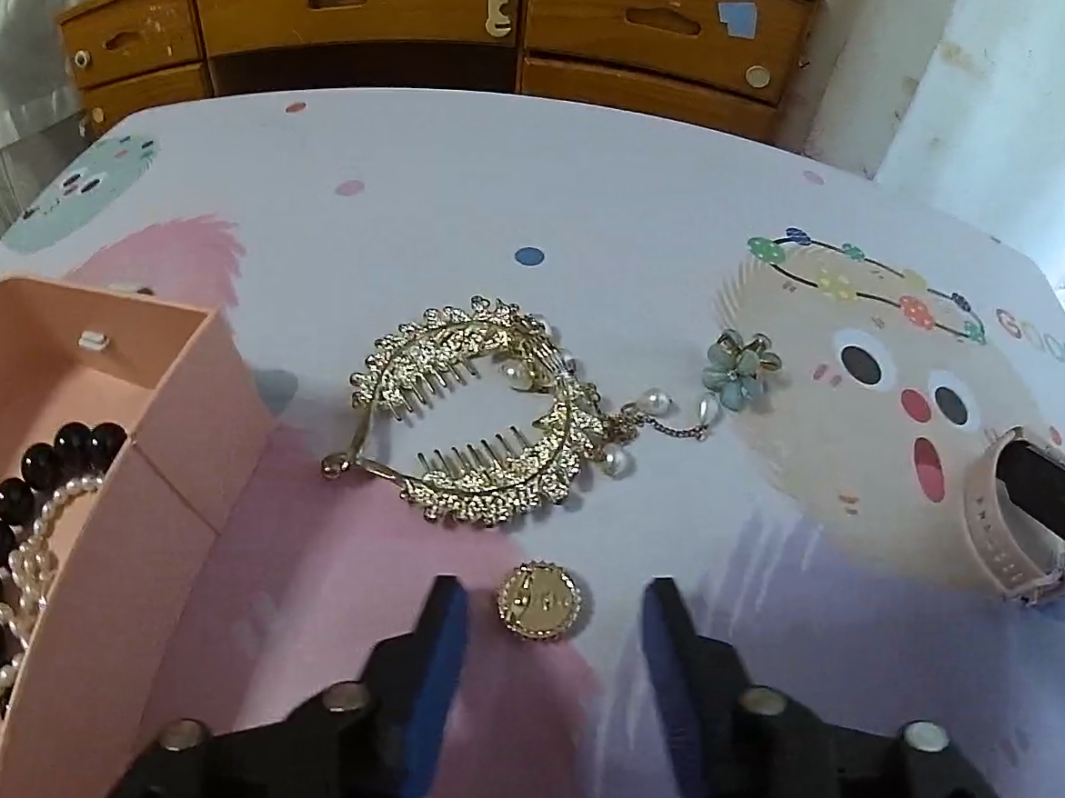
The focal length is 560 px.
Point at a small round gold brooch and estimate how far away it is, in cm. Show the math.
Position in the image: (541, 602)
Edges: (509, 573), (568, 632)
Size in pixels = sqrt((568 - 509)**2 + (632 - 573)**2) = 83 px
Actual size ~ 2.0 cm
Depth = focal length * actual size / size in pixels = 560 * 2.0 / 83 = 13.5 cm
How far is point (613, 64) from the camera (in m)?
0.57
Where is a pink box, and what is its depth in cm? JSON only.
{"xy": [186, 418], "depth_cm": 10.6}
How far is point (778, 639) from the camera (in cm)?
12.9
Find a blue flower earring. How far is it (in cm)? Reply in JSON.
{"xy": [741, 368], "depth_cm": 15.9}
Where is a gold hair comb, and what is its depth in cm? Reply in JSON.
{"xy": [477, 418], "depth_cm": 15.4}
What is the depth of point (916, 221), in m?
0.25
